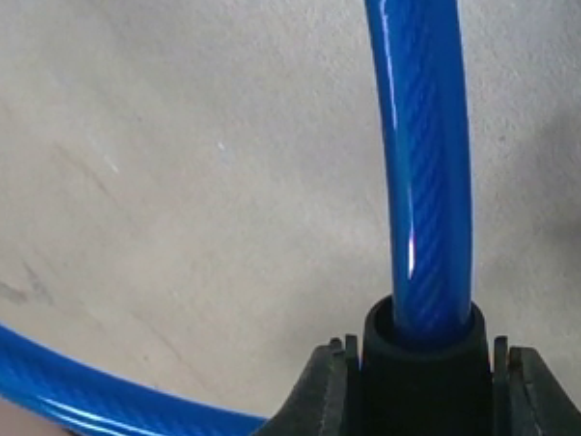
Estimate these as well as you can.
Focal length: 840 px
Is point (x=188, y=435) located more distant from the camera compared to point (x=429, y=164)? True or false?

True.

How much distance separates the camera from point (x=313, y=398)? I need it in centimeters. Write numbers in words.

Twelve centimetres.

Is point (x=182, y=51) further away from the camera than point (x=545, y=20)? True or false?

True.

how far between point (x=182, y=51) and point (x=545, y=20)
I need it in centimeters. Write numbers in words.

Ten centimetres.

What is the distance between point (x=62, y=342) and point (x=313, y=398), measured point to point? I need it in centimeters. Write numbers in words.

Thirty-two centimetres.

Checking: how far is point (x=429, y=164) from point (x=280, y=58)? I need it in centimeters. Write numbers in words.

Eight centimetres.

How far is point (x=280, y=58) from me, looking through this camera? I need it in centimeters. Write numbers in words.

Eighteen centimetres.

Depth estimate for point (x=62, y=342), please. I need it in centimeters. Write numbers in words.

Forty-two centimetres.

